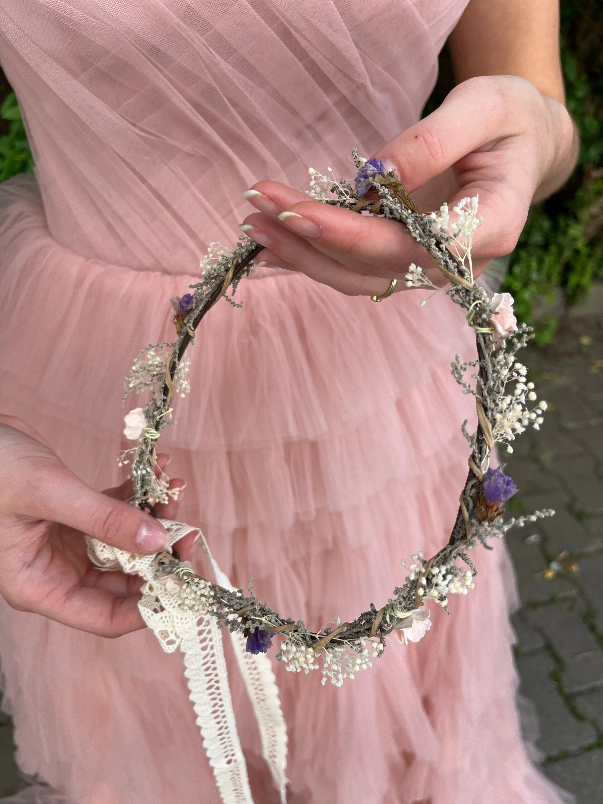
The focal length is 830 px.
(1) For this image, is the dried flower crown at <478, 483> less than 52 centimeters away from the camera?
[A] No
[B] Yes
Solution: [B] Yes
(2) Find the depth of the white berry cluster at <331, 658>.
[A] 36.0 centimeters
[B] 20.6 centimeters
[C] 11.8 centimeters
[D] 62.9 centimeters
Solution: [A] 36.0 centimeters
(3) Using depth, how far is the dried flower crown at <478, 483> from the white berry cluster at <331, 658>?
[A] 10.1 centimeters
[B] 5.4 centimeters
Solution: [A] 10.1 centimeters
